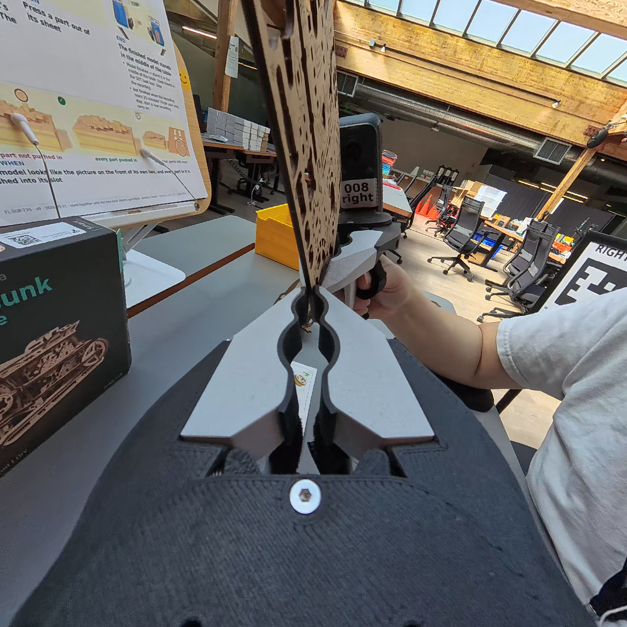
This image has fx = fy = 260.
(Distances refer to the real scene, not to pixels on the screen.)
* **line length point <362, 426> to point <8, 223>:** 32 centimetres
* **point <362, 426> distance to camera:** 7 centimetres
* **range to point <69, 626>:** 4 centimetres
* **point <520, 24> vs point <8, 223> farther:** Point <520, 24>
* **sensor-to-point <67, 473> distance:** 22 centimetres
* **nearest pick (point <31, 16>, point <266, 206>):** Point <31, 16>
